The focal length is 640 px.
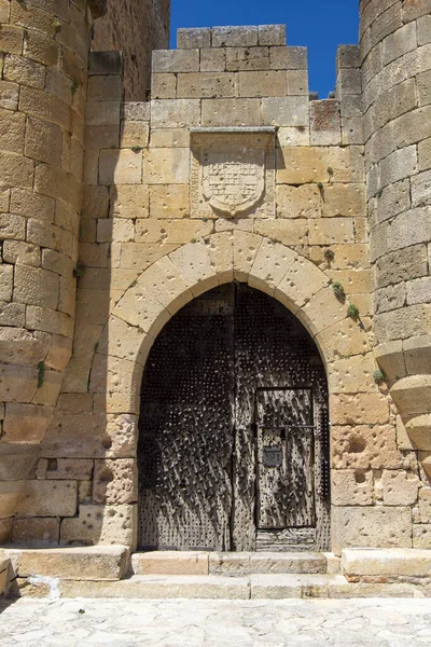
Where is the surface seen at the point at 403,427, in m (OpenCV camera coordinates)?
(1.57, 0.87, 5.33)

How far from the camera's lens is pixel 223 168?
5828mm

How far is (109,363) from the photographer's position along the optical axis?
5555mm

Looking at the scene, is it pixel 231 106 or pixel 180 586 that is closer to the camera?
pixel 180 586

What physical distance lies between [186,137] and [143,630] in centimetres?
413

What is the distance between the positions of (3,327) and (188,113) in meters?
2.63

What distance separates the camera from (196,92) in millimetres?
6027

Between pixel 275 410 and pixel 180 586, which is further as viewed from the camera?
pixel 275 410

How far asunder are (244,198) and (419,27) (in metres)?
2.06

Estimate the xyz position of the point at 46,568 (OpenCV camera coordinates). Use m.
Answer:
(-1.31, 1.91, 4.97)

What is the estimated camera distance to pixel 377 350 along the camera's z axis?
5.43m

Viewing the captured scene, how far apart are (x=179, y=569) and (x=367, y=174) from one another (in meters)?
3.81

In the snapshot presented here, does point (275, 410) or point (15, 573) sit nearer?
point (15, 573)

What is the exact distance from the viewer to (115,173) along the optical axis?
5934mm

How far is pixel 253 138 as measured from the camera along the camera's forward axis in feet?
19.2

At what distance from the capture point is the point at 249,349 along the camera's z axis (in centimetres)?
601

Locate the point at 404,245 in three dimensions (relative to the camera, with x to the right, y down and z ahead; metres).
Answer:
(1.56, -0.64, 5.27)

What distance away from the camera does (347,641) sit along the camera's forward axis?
3.95m

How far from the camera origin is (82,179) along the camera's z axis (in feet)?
19.4

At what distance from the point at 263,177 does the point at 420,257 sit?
160 cm

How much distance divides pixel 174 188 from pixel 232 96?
1051 mm
